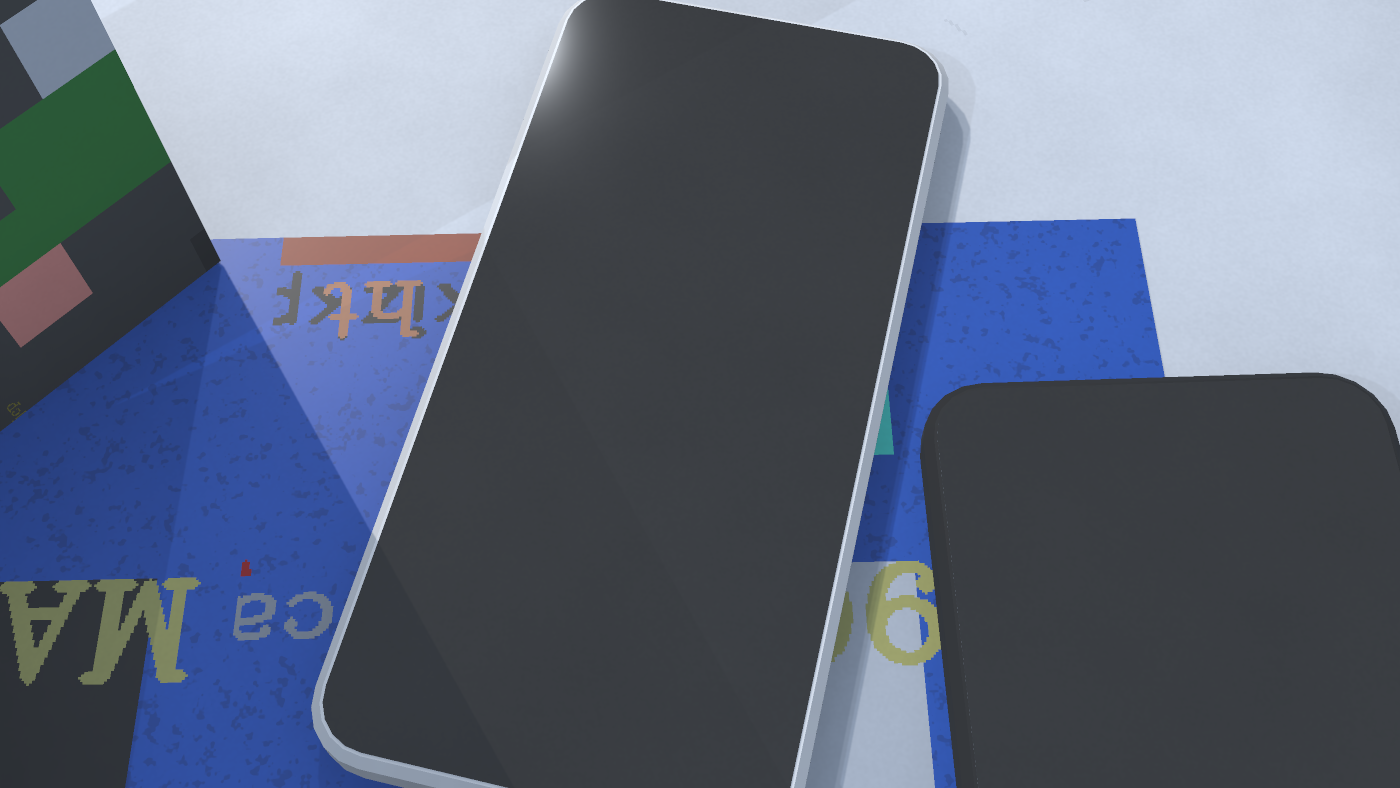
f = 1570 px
1. In this photo, does pixel (695, 500) lie less than 0.3 meters from the point the shot was taken from?
yes
2. Could you check if pixel (1187, 750) is closer to the camera than 0.1 meters?
no
3. camera to pixel (367, 335) distance pls
(Unit: metres) Leave out the unit.
0.267
4. So how far away from us is pixel (533, 558) in this picture? (Unit: metres) Leave out the unit.
0.239
